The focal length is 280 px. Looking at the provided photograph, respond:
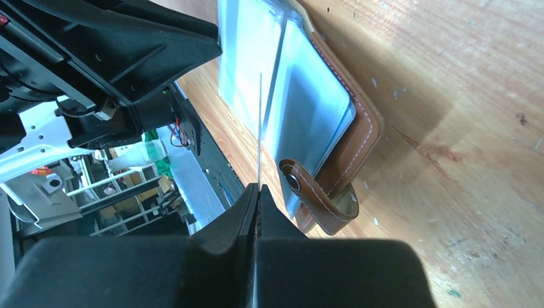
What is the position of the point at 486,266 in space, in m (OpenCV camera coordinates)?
(0.082, 0.043, 0.103)

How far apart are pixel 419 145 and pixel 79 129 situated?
1.347 ft

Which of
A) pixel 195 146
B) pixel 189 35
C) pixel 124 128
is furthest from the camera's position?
pixel 195 146

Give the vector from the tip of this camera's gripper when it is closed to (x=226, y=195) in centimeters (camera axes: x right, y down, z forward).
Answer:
(-5.5, 4.1, 24.2)

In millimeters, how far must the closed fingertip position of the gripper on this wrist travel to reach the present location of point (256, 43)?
82

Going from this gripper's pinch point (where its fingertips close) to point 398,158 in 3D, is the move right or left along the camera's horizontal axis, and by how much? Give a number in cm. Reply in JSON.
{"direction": "right", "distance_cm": 6.2}

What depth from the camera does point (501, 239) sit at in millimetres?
95

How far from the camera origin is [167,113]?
1.431 feet

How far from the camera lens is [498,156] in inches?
3.41

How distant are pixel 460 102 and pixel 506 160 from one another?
22mm

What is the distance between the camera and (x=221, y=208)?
46.0 cm

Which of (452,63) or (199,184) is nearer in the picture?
(452,63)

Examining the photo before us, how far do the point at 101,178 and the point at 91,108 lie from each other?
3841 millimetres

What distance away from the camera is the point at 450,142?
0.098 meters

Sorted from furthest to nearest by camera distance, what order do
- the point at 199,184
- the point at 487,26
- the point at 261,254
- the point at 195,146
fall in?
the point at 199,184
the point at 195,146
the point at 487,26
the point at 261,254

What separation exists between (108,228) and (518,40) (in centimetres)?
544.2

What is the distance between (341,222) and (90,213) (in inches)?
209.84

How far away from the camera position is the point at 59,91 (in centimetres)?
20.8

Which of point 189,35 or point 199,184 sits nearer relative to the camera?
point 189,35

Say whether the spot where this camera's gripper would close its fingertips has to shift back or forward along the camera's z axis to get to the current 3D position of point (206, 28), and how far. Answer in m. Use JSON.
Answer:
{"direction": "forward", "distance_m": 0.041}

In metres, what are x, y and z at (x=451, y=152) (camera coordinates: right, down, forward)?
(0.066, 0.000, 0.099)

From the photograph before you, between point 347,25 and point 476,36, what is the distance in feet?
0.166

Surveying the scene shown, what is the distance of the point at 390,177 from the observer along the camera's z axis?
12.8 cm

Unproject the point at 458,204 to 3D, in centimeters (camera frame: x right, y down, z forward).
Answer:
(7.2, 2.0, 10.4)

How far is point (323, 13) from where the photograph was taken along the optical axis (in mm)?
127

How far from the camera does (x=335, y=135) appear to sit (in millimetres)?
118

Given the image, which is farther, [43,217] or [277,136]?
[43,217]
